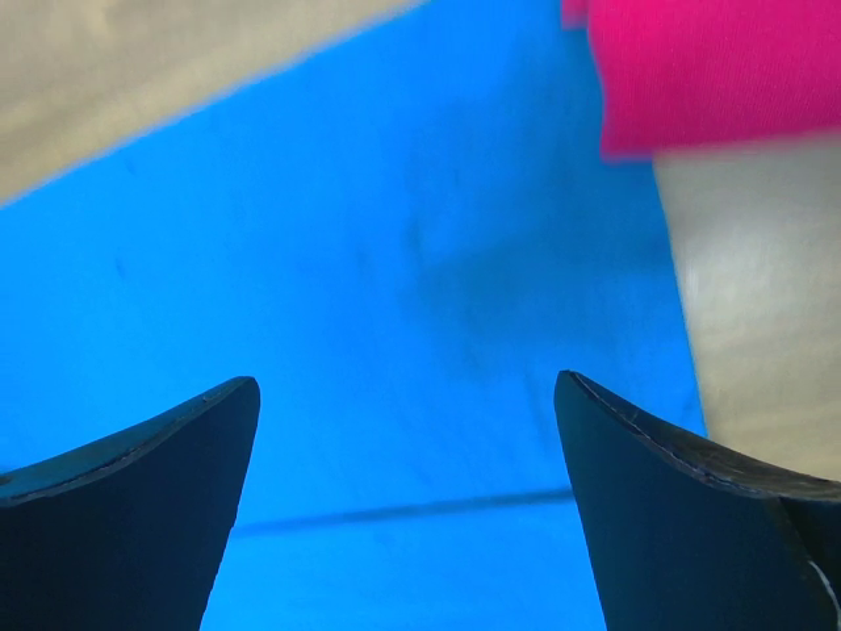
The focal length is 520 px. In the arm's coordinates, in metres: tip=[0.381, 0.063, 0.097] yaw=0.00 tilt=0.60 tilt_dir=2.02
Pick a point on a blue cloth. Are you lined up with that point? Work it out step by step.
Blue cloth: pixel (389, 233)
Spot straight below the gripper: (460, 310)
Gap right in the image ≈ -0.029 m
Gap up in the image ≈ 0.031 m
Image right, in the arm's axes = (cos(yaw), sin(yaw)) = (cos(0.00), sin(0.00)) = (1.000, 0.000)
Image up, in the arm's axes = (-sin(yaw), cos(yaw)) = (0.000, 1.000)
Move = gap right * image right + gap up * image up = -0.029 * (1.000, 0.000) + 0.031 * (0.000, 1.000) = (-0.029, 0.031) m
Goal = tip + move = (0.381, 0.063) + (-0.029, 0.031) = (0.352, 0.094) m
Length of the move = sqrt((-0.029)^2 + 0.031^2) = 0.042 m
Lined up (within 0.02 m)? 0.042 >= 0.02, so no
